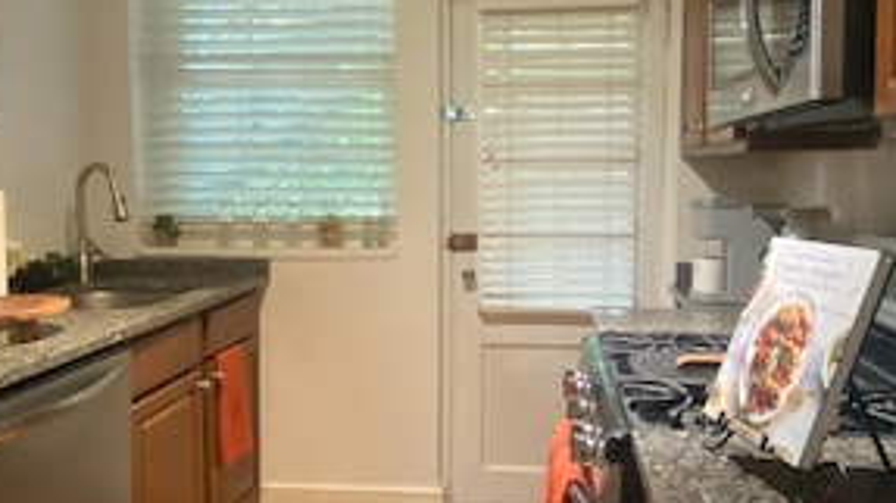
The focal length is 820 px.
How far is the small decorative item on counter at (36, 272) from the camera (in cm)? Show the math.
Opposite edges: (9, 277), (73, 269)
Physical size ≈ 21.8 cm
Size in the image = √((73 − 9)² + (277 − 269)²) = 64 px
Distance = focal length × physical size / size in the image = 820 × 21.8 / 64 = 279.3 cm
